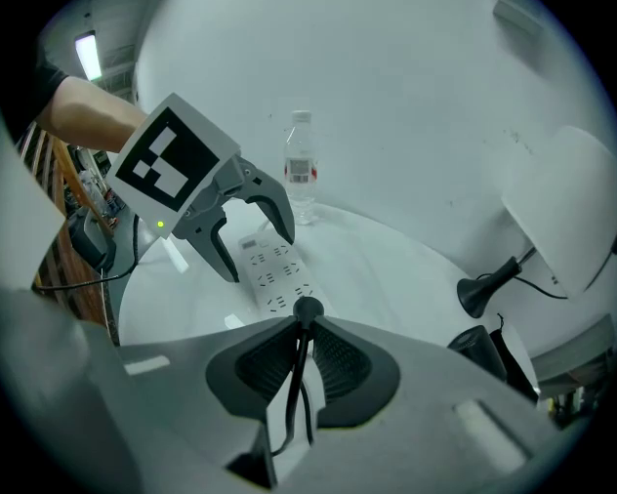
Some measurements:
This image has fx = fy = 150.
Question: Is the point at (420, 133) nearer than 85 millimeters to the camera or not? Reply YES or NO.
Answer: NO

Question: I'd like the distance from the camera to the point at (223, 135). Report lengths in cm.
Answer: 7.7 centimeters

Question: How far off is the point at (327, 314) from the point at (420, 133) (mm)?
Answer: 349 millimeters

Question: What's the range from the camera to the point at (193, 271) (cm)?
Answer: 24.6 centimeters

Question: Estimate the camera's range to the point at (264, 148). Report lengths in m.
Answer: 0.414 meters

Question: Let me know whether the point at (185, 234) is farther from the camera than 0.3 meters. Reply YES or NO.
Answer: NO

